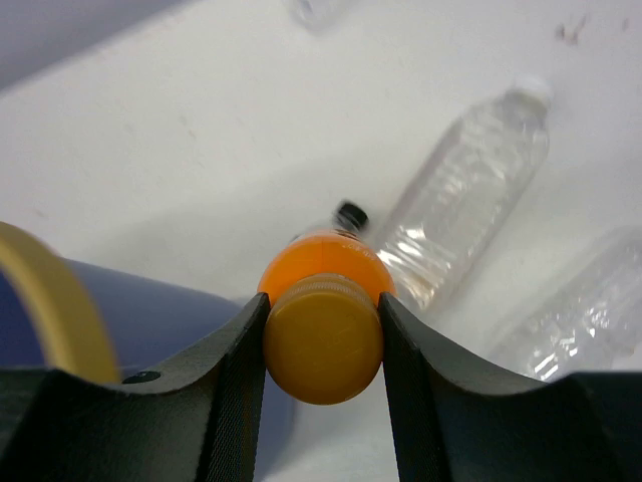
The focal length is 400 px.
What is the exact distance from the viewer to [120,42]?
577mm

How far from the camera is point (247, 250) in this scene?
448mm

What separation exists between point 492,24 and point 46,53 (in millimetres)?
661

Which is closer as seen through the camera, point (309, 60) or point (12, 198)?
point (309, 60)

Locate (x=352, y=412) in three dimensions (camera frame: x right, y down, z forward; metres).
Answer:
(0.023, 0.159, 0.381)

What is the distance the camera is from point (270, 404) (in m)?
0.326

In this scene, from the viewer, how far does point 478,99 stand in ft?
1.310

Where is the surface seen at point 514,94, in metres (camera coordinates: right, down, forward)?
(0.160, -0.132, 0.338)

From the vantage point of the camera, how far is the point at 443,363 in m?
0.081

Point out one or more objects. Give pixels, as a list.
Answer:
- orange bottle (321, 265)

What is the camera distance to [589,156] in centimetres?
35.8

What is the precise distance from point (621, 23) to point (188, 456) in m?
0.496

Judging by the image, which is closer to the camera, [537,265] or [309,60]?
[537,265]

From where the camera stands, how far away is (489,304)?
0.361 meters

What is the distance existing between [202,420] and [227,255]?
0.400 m

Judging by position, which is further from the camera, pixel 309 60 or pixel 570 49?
pixel 309 60

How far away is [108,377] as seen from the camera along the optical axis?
161 mm

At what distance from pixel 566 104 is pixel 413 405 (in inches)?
15.41
